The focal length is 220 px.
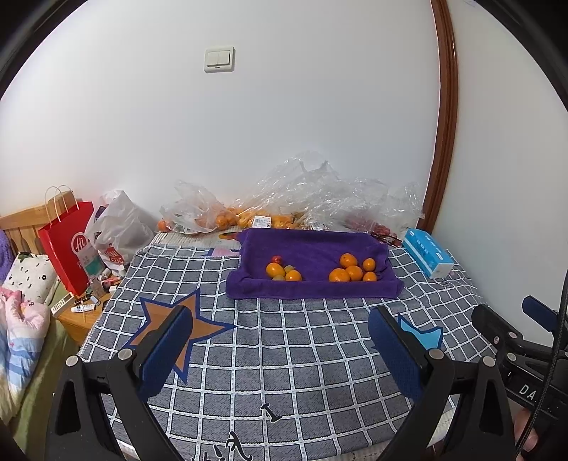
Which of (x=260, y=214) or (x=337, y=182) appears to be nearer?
(x=337, y=182)

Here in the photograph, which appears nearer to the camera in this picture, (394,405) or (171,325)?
(171,325)

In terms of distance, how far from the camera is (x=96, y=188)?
0.59m

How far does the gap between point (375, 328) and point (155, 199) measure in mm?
755

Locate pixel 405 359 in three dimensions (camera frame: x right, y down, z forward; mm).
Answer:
(50, 45, 67)

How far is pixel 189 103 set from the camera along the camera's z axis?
0.50m

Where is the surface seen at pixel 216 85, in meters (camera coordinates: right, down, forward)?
(-0.185, -0.468, 0.486)

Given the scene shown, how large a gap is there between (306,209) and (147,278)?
45.9 cm

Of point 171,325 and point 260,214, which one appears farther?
point 260,214

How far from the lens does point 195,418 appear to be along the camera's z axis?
199 millimetres

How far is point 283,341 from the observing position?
1.059ft

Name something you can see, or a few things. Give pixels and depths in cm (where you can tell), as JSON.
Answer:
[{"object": "blue tissue box", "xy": [428, 256], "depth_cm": 47.1}, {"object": "grey plastic bag", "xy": [120, 231], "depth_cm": 52.8}, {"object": "red paper bag", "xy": [67, 241]}, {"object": "orange star", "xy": [202, 327], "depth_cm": 33.2}, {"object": "grey checked cloth", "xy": [284, 354], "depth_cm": 30.0}, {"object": "purple towel", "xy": [312, 248], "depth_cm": 55.5}]

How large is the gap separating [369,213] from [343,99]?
36.1 centimetres

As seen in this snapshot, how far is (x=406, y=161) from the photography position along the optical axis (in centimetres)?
64.3

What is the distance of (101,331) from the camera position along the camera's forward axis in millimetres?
271

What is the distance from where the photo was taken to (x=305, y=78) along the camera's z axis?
1.628 ft

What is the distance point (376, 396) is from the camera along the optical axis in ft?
0.78

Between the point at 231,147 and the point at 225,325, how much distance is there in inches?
19.70
